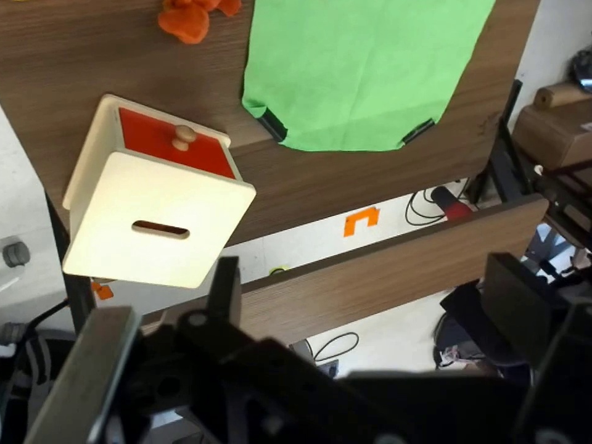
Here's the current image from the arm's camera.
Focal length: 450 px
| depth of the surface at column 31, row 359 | 163.5 cm |
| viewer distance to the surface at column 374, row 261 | 55.5 cm |
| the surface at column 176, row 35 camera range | 41.1 cm |
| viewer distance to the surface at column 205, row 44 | 45.7 cm |
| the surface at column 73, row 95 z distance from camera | 44.5 cm |
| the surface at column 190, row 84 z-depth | 47.9 cm |
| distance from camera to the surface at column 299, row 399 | 8.0 cm |
